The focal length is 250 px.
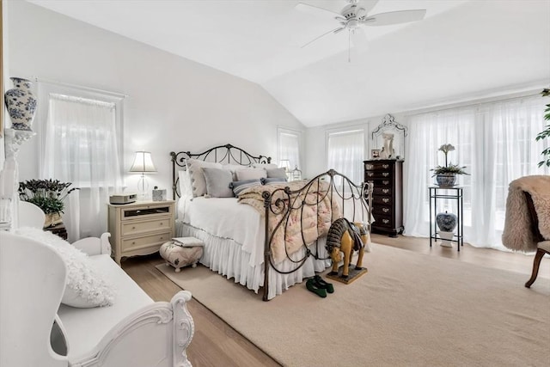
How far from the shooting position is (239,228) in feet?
8.01

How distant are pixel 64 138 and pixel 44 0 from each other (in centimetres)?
154

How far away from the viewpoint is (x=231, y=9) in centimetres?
287

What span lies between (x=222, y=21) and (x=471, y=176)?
448cm

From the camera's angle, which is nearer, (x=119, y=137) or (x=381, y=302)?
(x=381, y=302)

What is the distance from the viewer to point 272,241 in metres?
2.25

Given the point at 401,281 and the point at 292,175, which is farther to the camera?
the point at 292,175

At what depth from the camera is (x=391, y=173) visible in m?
4.54

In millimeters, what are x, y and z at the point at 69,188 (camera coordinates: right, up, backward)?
(-2508, -63, -3000)

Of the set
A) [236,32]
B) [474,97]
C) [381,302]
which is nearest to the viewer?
[381,302]

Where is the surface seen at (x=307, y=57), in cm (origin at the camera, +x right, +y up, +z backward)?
(55, 215, -418)

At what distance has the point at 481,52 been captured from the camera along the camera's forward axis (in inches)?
131

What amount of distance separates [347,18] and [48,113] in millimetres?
3489

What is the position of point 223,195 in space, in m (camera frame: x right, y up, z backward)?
(-0.72, -0.17, -3.49)

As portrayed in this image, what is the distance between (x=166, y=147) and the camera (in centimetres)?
388

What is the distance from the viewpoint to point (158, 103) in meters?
3.77

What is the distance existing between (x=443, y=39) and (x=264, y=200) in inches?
132

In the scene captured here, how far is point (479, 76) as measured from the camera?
3662 mm

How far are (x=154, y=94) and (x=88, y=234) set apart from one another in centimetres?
216

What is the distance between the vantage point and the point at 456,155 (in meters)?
4.22

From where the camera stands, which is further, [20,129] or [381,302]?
[381,302]

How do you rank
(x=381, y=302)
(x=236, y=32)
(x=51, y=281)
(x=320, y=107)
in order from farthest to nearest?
1. (x=320, y=107)
2. (x=236, y=32)
3. (x=381, y=302)
4. (x=51, y=281)

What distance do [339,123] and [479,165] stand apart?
2775 mm
